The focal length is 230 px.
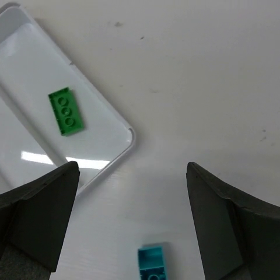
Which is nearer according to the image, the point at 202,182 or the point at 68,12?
the point at 202,182

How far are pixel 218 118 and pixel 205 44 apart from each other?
11.3cm

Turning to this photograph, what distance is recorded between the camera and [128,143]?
321 millimetres

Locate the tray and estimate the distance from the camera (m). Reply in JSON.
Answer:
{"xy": [132, 134], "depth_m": 0.318}

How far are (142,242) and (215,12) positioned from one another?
0.352 metres

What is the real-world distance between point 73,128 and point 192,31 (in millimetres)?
225

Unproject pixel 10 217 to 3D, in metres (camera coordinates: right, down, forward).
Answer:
(-0.042, 0.025, 0.074)

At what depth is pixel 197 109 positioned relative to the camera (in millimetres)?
326

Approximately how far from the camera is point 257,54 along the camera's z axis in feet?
1.087

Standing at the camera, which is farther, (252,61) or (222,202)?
(252,61)

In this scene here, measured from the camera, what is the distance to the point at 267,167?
31.1cm

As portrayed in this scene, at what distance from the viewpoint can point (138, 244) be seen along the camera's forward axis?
308 millimetres

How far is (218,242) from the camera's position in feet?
0.293

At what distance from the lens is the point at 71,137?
32.6 centimetres

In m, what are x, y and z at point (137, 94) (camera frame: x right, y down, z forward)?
(-0.004, -0.066, 0.333)

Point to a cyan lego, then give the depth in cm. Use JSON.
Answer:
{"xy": [153, 263], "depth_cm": 27.3}

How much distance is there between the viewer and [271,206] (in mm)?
79

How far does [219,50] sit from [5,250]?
1.148ft

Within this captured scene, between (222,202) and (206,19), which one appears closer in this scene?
(222,202)
